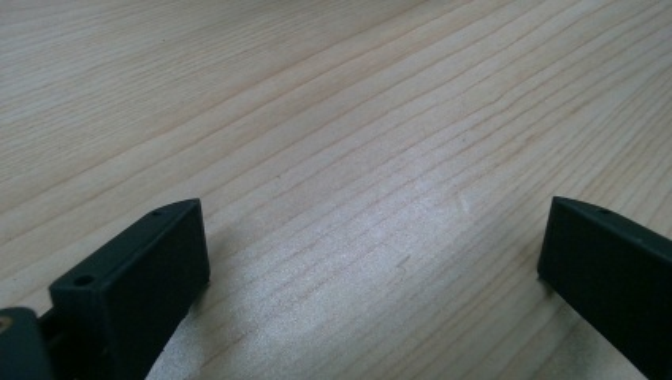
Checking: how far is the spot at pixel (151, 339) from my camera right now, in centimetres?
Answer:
About 7.1 cm.
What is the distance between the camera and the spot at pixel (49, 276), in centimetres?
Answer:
About 12.9 cm.
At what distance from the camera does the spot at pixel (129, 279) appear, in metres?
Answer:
About 0.062 m.
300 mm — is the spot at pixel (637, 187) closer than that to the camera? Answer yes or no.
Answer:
Yes.
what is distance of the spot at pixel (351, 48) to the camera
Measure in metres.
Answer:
About 0.186 m.
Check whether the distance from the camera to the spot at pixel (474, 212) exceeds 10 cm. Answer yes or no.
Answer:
Yes.
